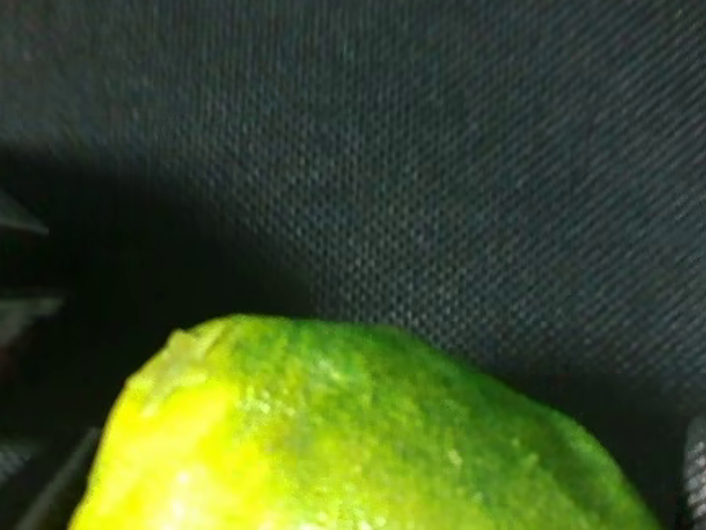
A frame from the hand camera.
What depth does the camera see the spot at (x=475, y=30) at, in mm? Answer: 183 millimeters
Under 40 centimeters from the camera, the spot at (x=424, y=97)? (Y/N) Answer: Y
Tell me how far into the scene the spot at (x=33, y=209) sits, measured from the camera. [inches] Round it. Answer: 7 inches
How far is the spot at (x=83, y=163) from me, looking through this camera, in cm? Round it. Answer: 18 centimeters
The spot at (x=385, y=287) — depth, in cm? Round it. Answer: 18 centimeters
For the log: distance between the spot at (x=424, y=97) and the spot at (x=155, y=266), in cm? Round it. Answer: 6 centimeters
